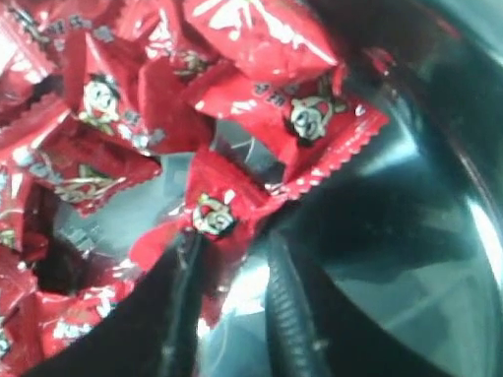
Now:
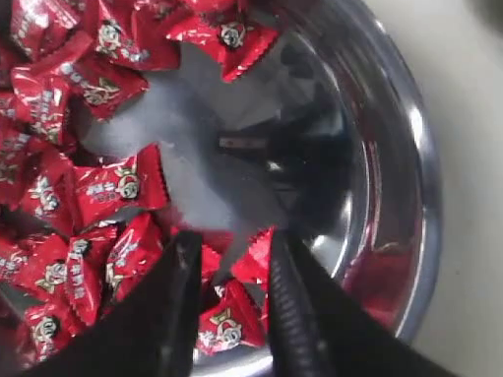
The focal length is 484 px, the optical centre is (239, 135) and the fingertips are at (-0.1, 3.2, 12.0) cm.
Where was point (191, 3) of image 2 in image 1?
[245, 63]
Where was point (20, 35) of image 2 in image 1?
out of view
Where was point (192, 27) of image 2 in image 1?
[241, 97]
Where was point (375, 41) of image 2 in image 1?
out of view
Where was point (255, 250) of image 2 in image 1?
out of view
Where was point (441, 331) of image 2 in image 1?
out of view
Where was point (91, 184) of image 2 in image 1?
[60, 321]
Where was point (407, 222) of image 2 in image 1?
out of view
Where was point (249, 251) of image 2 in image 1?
out of view
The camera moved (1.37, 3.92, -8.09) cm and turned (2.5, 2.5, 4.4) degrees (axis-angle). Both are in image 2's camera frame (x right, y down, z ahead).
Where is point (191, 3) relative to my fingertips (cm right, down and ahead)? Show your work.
Same point in image 1: (245, 63)
Lens distortion: small
Without the rotation = (245, 63) rotated by (-2.5, -2.5, -4.4) degrees = (219, 85)
Parallax in y = 85 − 3 = 82 px
Pixels from centre = 85 − 135 = -50 px
Depth = (focal length × move down − pixels from centre × move ahead) ÷ parallax = (484 × 3.92 − (-50) × (-8.09)) ÷ 82 = (1897.28 − 404.5) ÷ 82 = 1492.78 ÷ 82 = 18.2 cm
Right of the camera = (x − centre x) × depth ÷ focal length = (191 − 239) × 18.2 ÷ 484 = -1.8 cm
Down from the camera = (y − centre y) × depth ÷ focal length = (3 − 135) × 18.2 ÷ 484 = -5.0 cm
Offset = (right, down, depth) − fingertips = (-1.8, -5.0, 18.2) − (-0.1, 3.2, 12.0) = (-1.7, -8.2, 6.2) cm
Between the fingers? no
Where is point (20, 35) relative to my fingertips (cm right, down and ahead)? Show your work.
Same point in image 1: out of view, so can't triangulate
Estimated depth ≈ 20.2 cm
Right of the camera = (x − centre x) × depth ÷ focal length = (20 − 239) × 20.2 ÷ 484 = -9.1 cm
Down from the camera = (y − centre y) × depth ÷ focal length = (35 − 135) × 20.2 ÷ 484 = -4.2 cm
Offset = (right, down, depth) − fingertips = (-9.1, -4.2, 20.2) − (-0.1, 3.2, 12.0) = (-9.0, -7.4, 8.2) cm
Between the fingers? no
